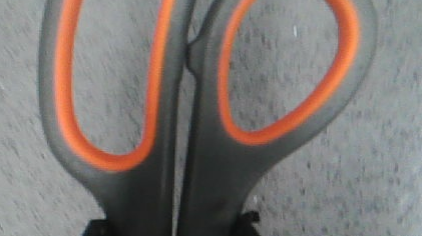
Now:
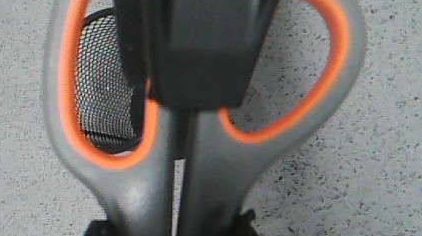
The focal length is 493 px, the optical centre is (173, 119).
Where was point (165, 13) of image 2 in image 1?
moved
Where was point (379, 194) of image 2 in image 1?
out of view
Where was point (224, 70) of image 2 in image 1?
moved
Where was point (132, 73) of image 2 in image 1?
moved
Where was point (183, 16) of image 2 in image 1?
moved
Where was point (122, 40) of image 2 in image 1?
moved
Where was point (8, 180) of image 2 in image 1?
out of view
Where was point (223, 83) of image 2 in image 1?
moved
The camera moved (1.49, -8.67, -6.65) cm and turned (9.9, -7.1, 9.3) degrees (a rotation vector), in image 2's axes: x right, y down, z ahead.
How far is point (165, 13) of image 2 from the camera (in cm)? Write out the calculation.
In image 1: it moved, so can't triangulate
Depth by eye ≈ 8.3 cm
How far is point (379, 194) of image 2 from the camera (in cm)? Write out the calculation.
In image 1: out of view, so can't triangulate
Depth by eye ≈ 30.5 cm
